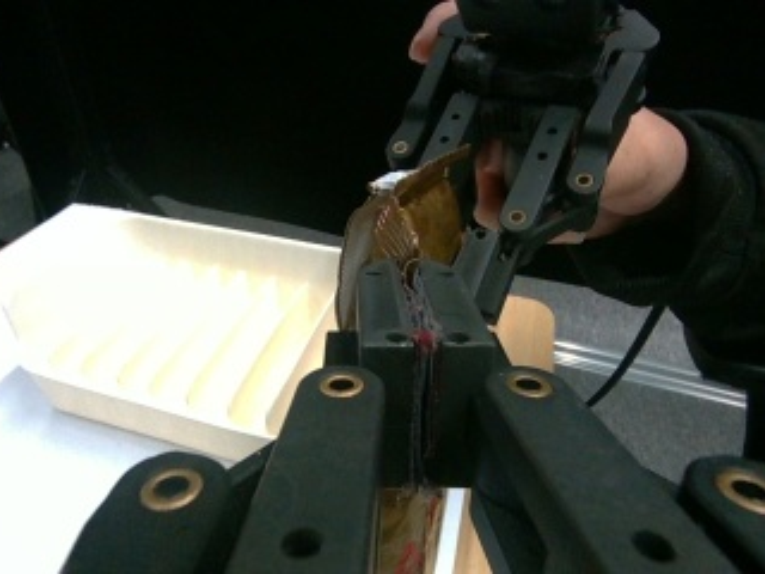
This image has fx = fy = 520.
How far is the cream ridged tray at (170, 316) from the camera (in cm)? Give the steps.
Real size ~ 16.4 cm
Edges: (149, 434), (185, 222)
Apparent size = sqrt((185 - 149)**2 + (434 - 222)**2) = 215 px
Depth = focal length * real size / apparent size = 520 * 16.4 / 215 = 39.7 cm
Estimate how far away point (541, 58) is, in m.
0.179
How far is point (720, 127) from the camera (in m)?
0.249
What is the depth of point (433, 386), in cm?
8.0
